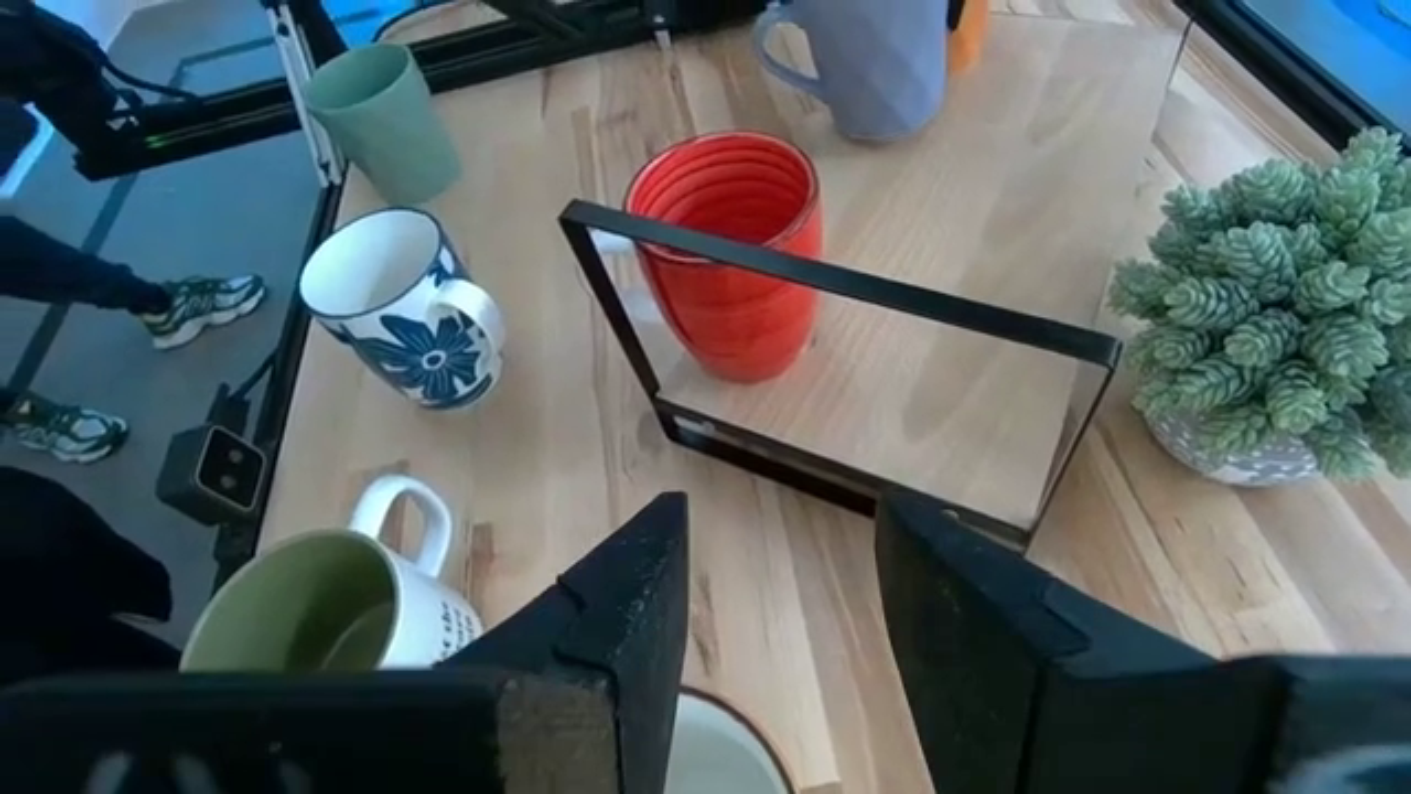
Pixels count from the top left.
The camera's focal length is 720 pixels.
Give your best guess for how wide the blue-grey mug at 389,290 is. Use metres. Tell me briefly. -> The width of the blue-grey mug at 389,290 is 0.079 metres.
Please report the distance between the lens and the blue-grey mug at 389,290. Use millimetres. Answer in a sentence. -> The camera is separated from the blue-grey mug at 389,290 by 410 millimetres.
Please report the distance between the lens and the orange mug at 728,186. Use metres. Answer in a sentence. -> Measured from the camera, the orange mug at 728,186 is 0.344 metres away.
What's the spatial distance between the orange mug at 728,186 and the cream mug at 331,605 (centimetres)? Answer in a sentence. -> Taking depth into account, the orange mug at 728,186 and the cream mug at 331,605 are 28.7 centimetres apart.
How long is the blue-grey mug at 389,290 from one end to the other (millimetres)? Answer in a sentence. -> At full length, the blue-grey mug at 389,290 measures close to 126 millimetres.
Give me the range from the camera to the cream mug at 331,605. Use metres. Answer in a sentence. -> The camera is separated from the cream mug at 331,605 by 0.357 metres.
